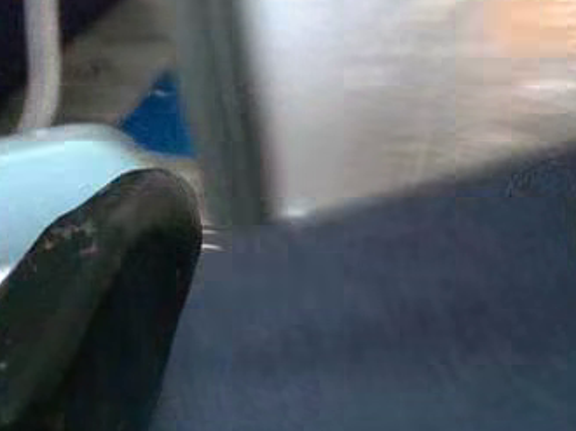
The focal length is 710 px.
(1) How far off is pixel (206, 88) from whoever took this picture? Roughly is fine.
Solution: 86 cm
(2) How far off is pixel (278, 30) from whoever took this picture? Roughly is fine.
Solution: 84 cm
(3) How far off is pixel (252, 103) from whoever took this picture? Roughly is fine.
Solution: 89 cm
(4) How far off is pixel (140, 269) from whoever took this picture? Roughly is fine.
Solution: 8 cm
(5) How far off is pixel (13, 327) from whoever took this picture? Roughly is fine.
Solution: 7 cm
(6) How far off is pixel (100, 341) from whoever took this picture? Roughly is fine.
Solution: 7 cm
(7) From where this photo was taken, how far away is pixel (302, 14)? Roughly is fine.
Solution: 82 cm
